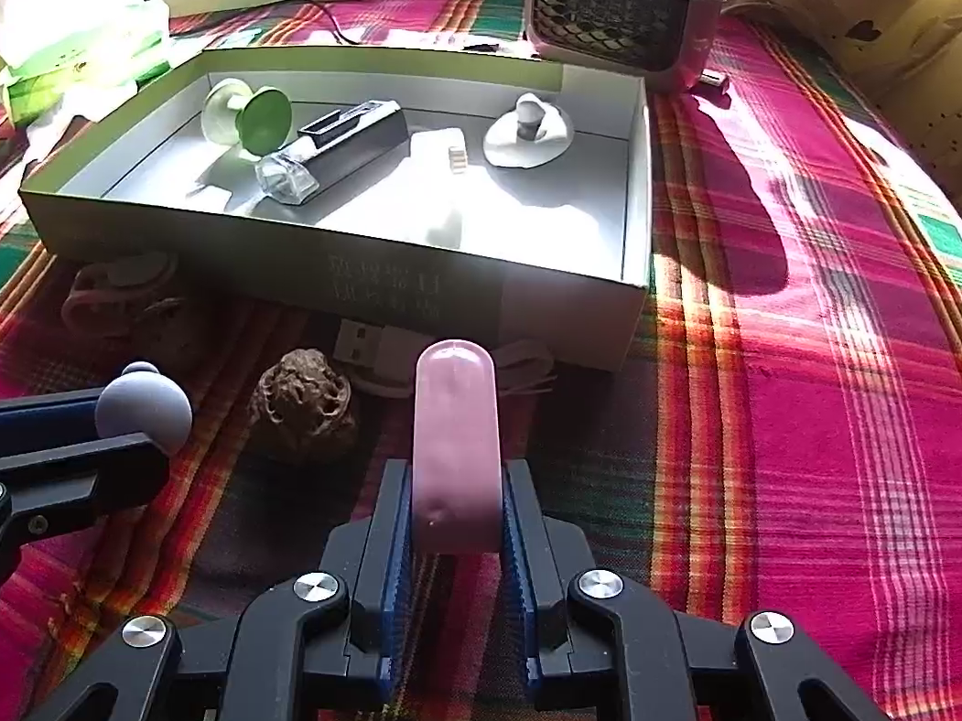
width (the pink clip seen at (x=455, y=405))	1.7 cm
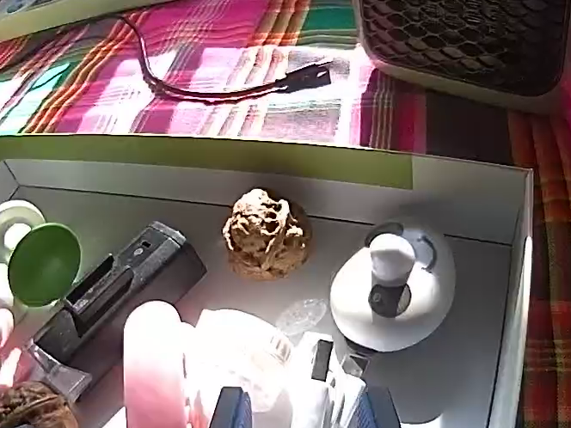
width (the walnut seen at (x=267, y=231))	2.8 cm
